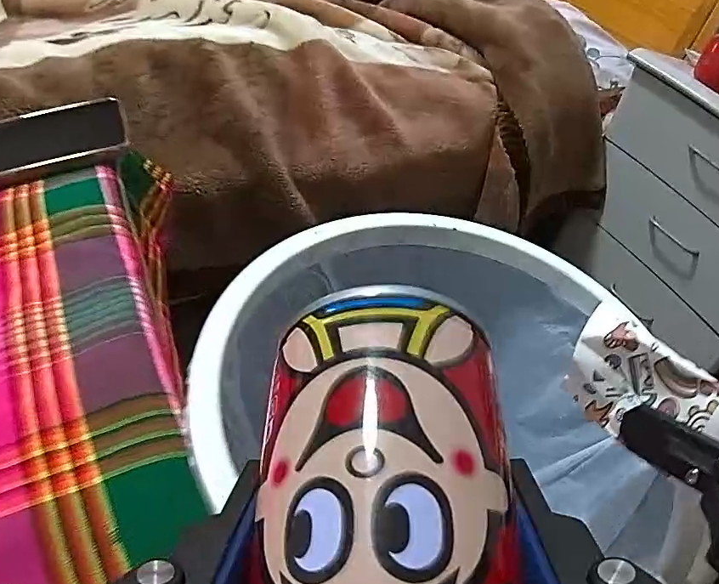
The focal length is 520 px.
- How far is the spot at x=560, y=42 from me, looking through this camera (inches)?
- Approx. 26.1 inches.
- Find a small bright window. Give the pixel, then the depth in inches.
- No small bright window in view.
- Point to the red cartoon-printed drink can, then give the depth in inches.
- x=383, y=506, 2.9 inches
